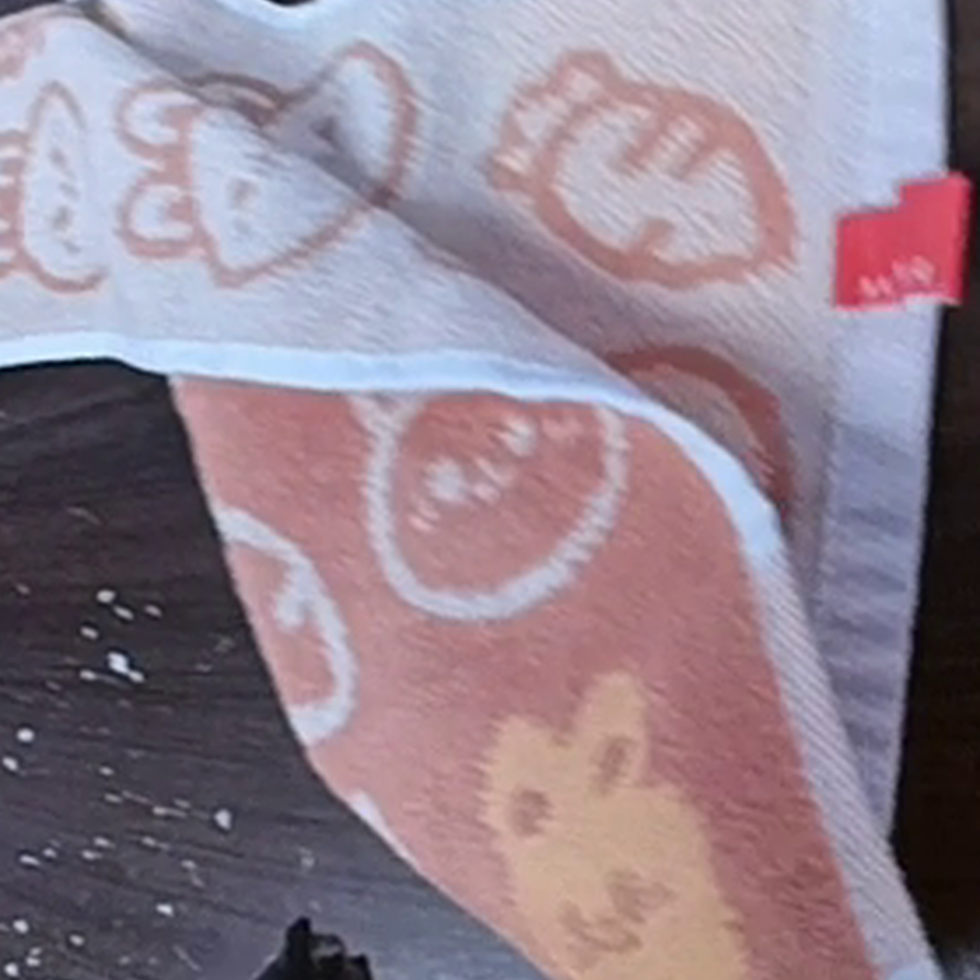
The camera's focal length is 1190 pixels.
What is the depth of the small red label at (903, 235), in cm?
18.5
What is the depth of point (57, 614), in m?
0.246
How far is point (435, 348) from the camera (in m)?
0.184
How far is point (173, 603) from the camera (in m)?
0.232
